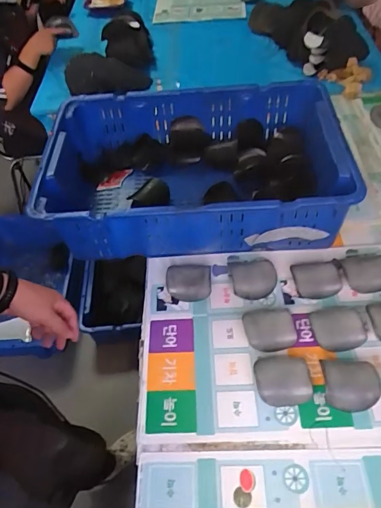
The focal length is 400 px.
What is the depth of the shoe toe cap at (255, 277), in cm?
82.7
